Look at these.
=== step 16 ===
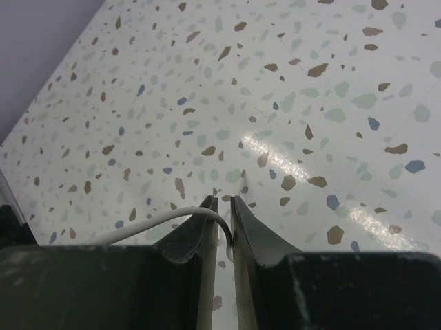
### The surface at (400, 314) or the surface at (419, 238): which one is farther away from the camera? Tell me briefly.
The surface at (419, 238) is the farther one.

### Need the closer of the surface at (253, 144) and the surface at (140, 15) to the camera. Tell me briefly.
The surface at (253, 144) is closer.

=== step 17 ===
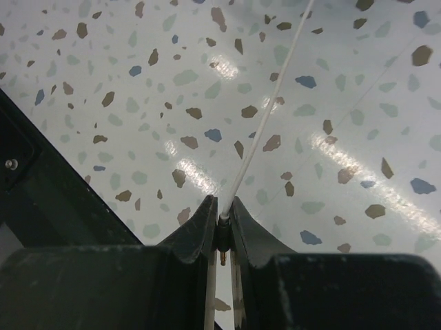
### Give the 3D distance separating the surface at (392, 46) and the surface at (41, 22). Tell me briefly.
My estimate is 16.0 inches.

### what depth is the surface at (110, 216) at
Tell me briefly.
About 11.8 inches.

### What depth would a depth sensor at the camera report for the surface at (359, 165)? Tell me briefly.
9.4 inches or so.

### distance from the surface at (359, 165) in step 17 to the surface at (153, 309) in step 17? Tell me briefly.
The distance is about 9.7 inches.

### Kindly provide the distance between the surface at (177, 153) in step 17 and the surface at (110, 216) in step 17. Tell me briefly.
Roughly 4.1 inches.

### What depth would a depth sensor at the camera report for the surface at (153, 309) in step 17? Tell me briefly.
1.2 inches or so.

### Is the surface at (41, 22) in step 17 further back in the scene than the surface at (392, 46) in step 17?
Yes.

